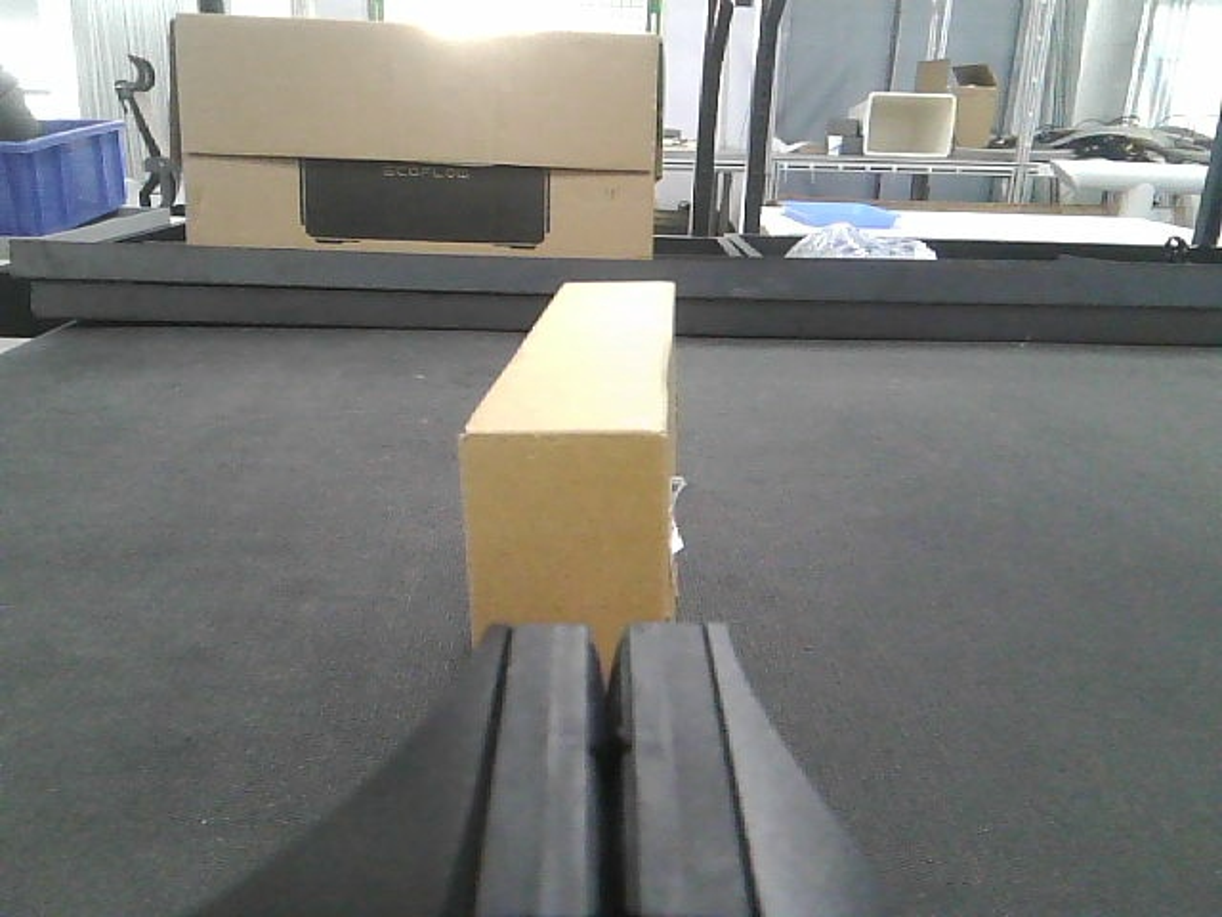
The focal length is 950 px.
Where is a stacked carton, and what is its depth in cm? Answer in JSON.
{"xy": [417, 136], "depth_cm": 95.2}
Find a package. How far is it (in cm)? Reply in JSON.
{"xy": [573, 461], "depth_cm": 25.5}
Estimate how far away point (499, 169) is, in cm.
96.7
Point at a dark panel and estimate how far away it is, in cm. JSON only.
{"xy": [424, 201], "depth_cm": 97.2}
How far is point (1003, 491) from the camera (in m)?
0.627
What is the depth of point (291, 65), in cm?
92.9
